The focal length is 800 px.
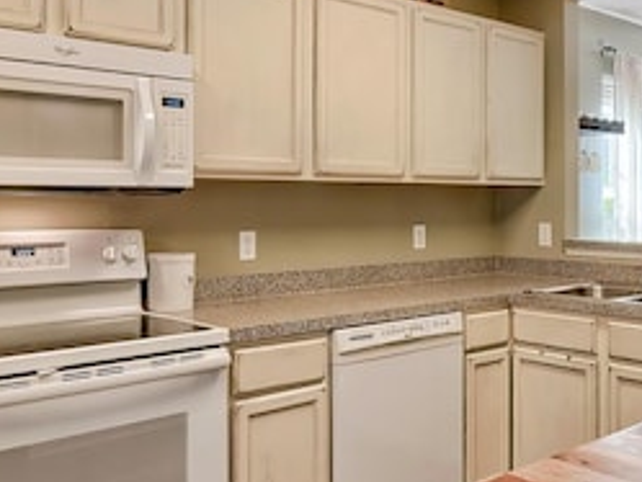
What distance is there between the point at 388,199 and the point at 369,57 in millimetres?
781

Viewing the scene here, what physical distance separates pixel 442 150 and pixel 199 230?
1.13m

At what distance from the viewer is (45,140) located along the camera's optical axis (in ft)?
8.25

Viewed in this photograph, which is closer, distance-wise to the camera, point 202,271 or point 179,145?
point 179,145

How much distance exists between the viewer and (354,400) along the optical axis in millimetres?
2925

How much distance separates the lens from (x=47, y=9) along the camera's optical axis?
2.53 metres

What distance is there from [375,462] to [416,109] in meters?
1.48

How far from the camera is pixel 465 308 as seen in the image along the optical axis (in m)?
3.27

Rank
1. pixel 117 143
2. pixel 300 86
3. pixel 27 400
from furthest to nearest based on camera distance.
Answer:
pixel 300 86 > pixel 117 143 > pixel 27 400

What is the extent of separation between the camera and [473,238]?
423cm

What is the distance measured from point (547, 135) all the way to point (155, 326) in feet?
7.55

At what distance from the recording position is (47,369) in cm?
224

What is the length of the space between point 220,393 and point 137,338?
31cm

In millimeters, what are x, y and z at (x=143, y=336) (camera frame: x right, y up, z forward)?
(-509, -276, 2526)

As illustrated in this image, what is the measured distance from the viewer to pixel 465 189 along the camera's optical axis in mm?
4178

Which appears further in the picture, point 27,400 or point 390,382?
point 390,382

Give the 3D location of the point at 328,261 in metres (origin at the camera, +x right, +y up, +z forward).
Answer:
(0.05, -0.09, 3.63)

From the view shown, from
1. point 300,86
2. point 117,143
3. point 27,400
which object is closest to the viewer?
point 27,400

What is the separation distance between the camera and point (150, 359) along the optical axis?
7.88ft

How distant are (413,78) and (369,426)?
58.3 inches

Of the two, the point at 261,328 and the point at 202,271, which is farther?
the point at 202,271

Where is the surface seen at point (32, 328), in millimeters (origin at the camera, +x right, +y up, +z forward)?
(-871, -262, 2686)

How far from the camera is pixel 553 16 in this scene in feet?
13.1
